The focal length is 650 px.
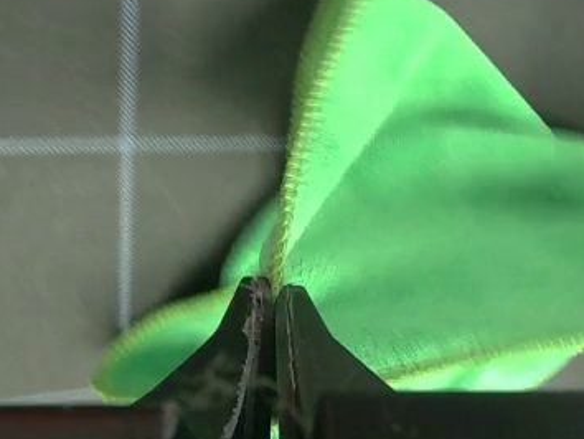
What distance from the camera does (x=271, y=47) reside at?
22.5 cm

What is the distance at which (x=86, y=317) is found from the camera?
24.9 centimetres

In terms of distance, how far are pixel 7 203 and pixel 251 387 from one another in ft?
0.536

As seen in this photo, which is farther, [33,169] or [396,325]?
[33,169]

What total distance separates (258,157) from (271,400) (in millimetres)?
166

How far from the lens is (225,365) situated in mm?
95

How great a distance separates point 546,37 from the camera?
263 mm

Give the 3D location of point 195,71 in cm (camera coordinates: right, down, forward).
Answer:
(-3.3, -5.0, 22.0)

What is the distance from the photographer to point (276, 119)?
238 mm

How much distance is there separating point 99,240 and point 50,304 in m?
0.032

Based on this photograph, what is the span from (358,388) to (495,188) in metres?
0.171

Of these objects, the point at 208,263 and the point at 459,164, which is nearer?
the point at 459,164

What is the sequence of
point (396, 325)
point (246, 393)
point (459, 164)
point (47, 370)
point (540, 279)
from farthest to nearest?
point (47, 370)
point (459, 164)
point (540, 279)
point (396, 325)
point (246, 393)

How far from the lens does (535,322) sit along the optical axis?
19.0 cm

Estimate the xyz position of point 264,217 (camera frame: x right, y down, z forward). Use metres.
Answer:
(-0.011, -0.001, 0.255)

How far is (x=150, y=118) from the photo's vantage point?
0.728 ft

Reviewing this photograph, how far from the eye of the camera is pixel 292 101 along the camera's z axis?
0.236 metres
